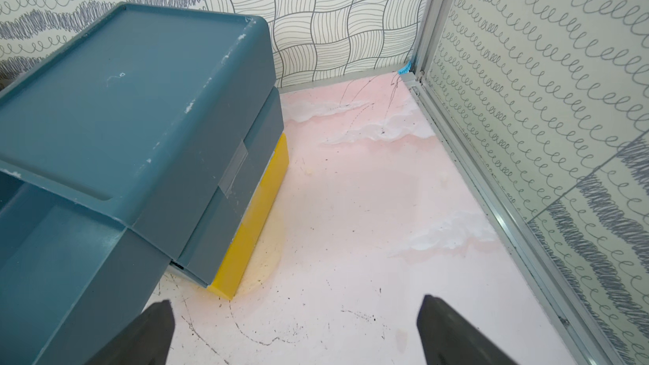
Work out where to send the fingers, relative to themselves, to reach the chest at [122, 95].
Options: left by 14 cm, down by 4 cm, forward by 14 cm | left by 14 cm, up by 4 cm, forward by 14 cm | right by 14 cm, up by 4 cm, forward by 14 cm | right by 14 cm, down by 4 cm, forward by 14 cm
=> left by 14 cm, up by 4 cm, forward by 14 cm
